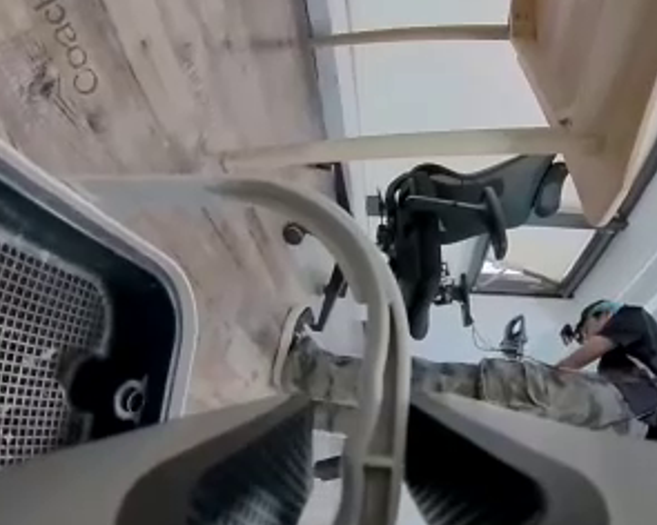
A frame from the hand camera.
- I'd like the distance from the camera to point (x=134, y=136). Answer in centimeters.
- 39.5 centimeters
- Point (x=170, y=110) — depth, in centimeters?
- 44.8 centimeters
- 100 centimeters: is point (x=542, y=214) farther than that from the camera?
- yes
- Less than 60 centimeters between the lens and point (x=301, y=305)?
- no
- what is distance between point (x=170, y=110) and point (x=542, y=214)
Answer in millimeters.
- 1495 millimeters
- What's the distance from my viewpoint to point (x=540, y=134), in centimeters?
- 46.5 centimeters
